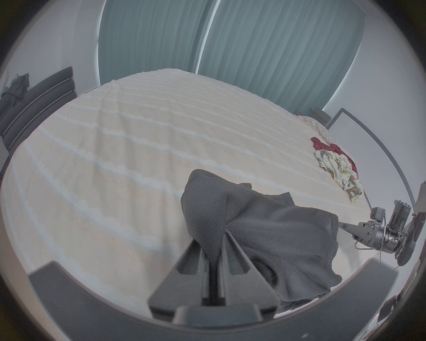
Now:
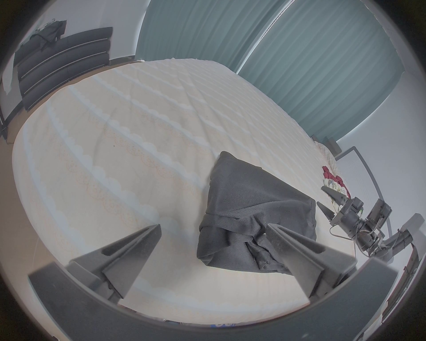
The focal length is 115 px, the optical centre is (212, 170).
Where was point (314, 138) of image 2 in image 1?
[298, 113]
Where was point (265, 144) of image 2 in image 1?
[196, 130]
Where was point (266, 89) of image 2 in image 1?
[231, 78]
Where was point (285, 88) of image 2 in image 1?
[250, 71]
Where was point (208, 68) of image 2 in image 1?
[152, 77]
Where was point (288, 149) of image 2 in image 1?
[246, 128]
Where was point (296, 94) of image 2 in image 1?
[263, 74]
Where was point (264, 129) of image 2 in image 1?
[203, 115]
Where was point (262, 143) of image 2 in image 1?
[189, 131]
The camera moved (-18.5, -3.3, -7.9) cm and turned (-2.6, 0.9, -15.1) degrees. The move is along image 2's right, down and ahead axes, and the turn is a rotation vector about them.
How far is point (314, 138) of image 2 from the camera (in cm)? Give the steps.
In image 1: (298, 113)
Lens distortion: too large to triangulate
Depth ≈ 138.4 cm
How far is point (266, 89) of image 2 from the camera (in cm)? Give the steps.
In image 1: (231, 78)
Lens distortion: too large to triangulate
Depth ≈ 115.9 cm
